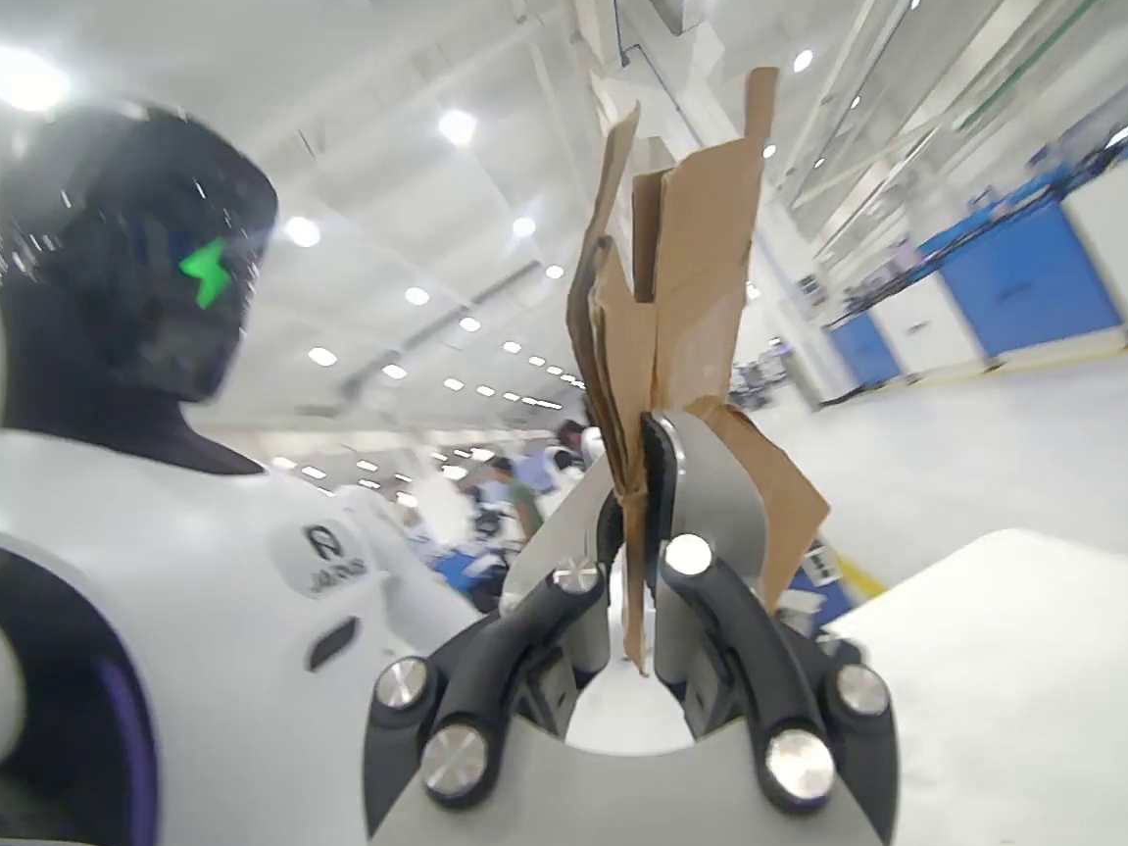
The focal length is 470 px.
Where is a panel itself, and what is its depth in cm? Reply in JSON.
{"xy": [1027, 284], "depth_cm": 339.3}
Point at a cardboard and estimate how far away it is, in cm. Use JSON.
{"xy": [653, 346], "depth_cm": 11.6}
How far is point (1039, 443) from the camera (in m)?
2.471
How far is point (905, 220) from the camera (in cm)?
501.5
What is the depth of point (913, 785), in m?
0.495
